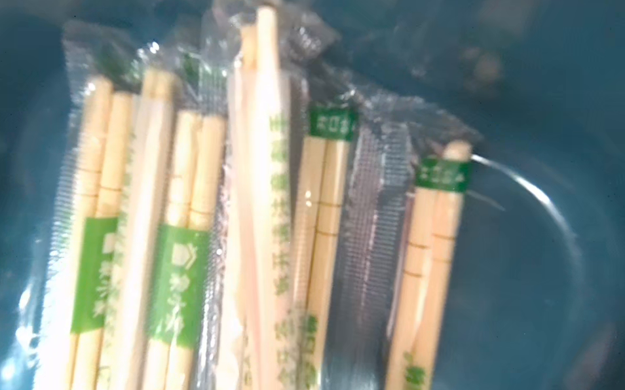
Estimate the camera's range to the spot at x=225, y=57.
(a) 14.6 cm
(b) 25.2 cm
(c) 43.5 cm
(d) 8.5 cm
(d)
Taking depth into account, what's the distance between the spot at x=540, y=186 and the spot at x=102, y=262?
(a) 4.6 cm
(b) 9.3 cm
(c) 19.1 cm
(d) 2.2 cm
(b)
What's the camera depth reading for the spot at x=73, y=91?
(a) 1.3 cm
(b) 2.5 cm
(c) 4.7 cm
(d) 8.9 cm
(d)
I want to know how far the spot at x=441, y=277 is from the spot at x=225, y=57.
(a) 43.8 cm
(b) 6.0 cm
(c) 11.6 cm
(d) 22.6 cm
(b)
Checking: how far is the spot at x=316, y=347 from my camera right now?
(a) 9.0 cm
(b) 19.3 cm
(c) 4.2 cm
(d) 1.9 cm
(a)
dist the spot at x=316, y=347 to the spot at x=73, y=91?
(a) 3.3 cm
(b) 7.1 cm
(b)
